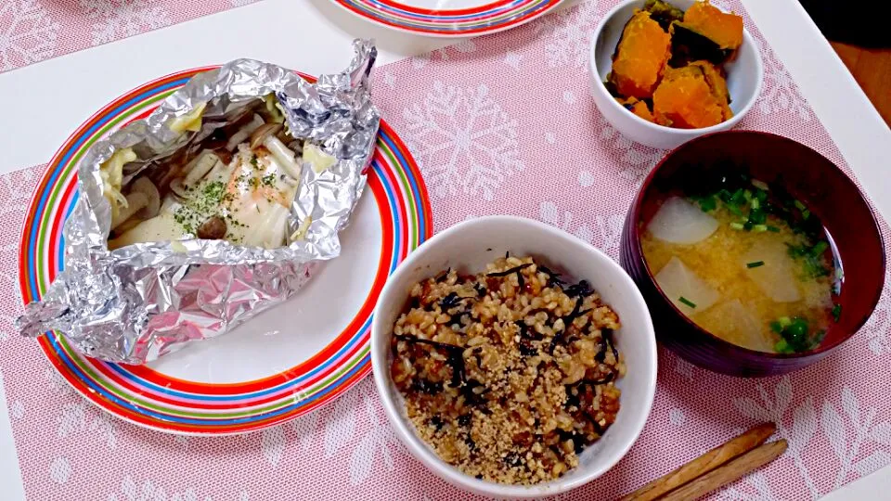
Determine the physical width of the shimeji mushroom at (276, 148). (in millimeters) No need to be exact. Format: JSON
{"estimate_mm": 9}
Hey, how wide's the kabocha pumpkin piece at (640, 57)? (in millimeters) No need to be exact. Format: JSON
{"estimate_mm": 27}
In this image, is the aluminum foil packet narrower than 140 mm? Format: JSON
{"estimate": true}
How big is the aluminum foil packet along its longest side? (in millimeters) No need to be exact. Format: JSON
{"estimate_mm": 212}
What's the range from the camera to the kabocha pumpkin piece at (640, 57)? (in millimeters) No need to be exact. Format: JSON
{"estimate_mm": 501}
